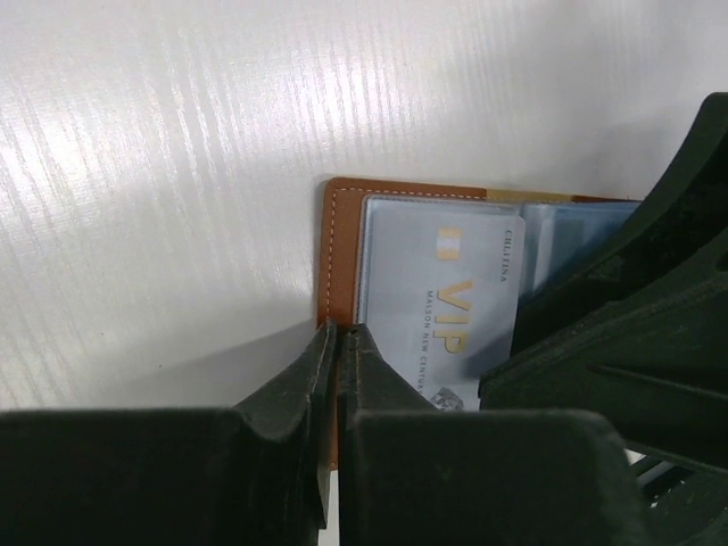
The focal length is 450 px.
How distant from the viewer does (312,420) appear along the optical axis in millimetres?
76

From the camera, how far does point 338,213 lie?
5.69 inches

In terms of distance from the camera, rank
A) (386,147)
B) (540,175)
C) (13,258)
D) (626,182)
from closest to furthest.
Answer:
(13,258) → (386,147) → (540,175) → (626,182)

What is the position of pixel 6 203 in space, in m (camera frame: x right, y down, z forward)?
(-0.092, -0.019, 0.112)

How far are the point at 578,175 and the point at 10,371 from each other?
209 millimetres

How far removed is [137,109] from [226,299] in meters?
0.059

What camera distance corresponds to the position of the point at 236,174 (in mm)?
133

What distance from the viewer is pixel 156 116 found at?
0.122m

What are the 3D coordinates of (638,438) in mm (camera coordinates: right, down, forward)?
(82, 48, 133)

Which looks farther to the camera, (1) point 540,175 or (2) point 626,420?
(1) point 540,175

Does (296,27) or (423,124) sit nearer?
(296,27)

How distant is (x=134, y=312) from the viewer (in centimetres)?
12.9

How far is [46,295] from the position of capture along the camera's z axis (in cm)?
11.9

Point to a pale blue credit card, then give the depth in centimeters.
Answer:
(438,298), 15.6 centimeters

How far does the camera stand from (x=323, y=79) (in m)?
0.139

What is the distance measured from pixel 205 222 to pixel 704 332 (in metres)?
0.144

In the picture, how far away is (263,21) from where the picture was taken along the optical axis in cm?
12.9

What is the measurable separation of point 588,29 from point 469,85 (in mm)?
63
